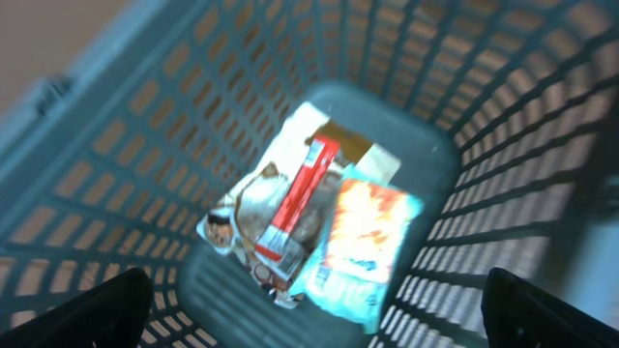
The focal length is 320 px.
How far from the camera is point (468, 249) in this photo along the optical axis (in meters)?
0.25

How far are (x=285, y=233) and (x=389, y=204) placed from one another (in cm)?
14.0

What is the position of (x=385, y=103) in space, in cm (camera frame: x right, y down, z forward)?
(10.0, -9.5, 41.9)

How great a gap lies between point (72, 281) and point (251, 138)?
22.0cm

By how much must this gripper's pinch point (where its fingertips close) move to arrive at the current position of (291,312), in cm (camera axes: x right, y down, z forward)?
(-2.1, 12.6, 26.9)

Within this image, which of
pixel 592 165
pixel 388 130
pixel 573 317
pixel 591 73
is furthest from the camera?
pixel 388 130

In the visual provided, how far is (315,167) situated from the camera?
380 millimetres

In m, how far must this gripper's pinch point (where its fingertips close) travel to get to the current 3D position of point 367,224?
0.17

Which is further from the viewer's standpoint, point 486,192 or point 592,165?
point 486,192

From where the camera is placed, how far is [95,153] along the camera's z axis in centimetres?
21.4

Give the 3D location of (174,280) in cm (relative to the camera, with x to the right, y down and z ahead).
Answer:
(-15.9, 12.4, 36.6)

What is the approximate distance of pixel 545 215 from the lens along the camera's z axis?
183 mm

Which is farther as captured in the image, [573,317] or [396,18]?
[396,18]

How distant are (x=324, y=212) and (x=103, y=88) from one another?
0.25 meters

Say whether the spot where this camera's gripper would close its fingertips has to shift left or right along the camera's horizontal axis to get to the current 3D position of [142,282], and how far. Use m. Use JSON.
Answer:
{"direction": "left", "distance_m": 0.049}

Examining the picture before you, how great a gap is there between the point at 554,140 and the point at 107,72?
300 millimetres

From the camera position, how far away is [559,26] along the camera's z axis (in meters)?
0.23

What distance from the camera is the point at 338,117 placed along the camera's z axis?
1.404 feet

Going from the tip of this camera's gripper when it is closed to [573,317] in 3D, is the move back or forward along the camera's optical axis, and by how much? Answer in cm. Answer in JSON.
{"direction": "back", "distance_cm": 3.4}

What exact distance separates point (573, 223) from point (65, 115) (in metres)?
0.29

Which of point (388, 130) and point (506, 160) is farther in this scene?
point (388, 130)

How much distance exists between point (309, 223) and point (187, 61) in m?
0.21

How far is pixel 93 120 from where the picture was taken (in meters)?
0.20

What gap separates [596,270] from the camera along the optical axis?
13.7cm

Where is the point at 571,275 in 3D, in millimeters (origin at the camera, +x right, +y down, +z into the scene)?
(120, 47, 143)

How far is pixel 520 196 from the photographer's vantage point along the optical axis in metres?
0.22

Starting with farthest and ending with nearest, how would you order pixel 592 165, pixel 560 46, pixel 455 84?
pixel 455 84, pixel 560 46, pixel 592 165
